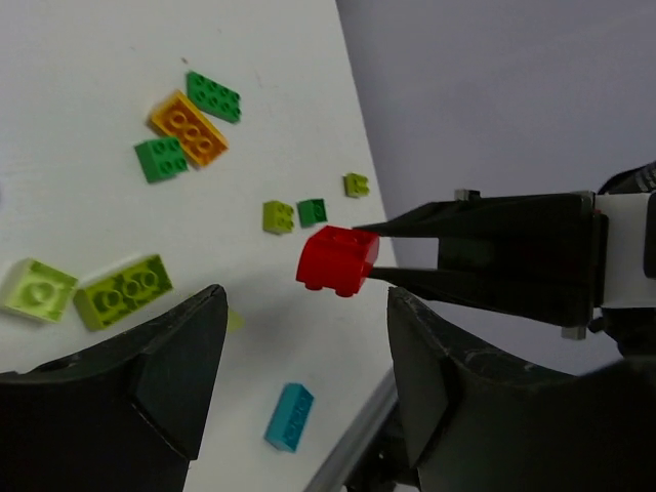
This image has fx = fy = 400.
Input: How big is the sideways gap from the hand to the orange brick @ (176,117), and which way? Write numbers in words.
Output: Left five inches.
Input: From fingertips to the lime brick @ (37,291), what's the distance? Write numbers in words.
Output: Eight inches.
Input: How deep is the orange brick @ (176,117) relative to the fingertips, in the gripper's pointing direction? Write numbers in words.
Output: Nine inches.
